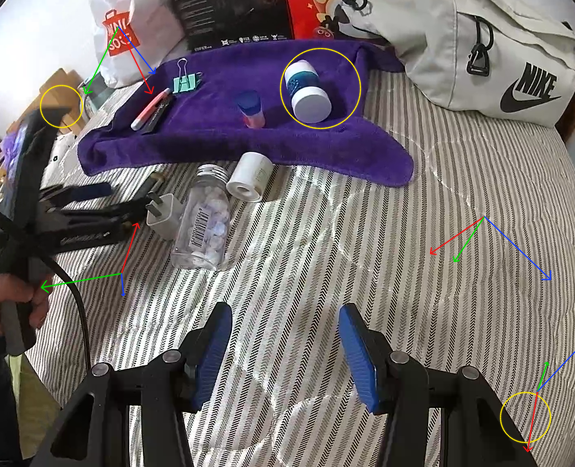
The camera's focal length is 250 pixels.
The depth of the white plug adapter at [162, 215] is 18.2 cm.
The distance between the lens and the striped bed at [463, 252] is 15.5 cm.
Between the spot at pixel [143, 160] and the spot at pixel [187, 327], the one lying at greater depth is the spot at pixel [143, 160].
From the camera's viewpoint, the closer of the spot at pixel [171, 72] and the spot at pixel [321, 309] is the spot at pixel [321, 309].
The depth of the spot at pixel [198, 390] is 6.4 cm.
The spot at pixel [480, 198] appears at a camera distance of 17.1 cm.
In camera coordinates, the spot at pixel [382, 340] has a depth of 8.5 cm.
